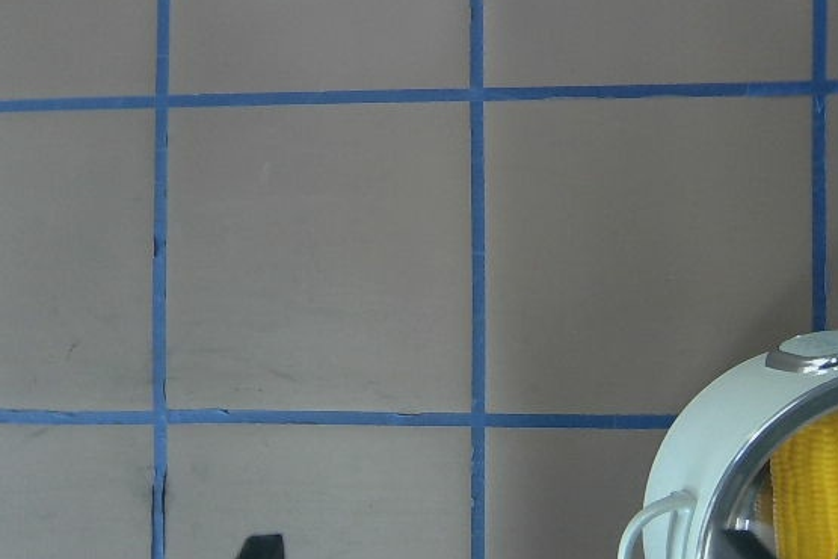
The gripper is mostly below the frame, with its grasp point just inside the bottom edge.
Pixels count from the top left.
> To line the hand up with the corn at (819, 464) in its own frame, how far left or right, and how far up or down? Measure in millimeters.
The gripper should go 205 mm right and 64 mm down.
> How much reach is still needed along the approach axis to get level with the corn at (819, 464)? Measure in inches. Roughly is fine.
Roughly 9 in.
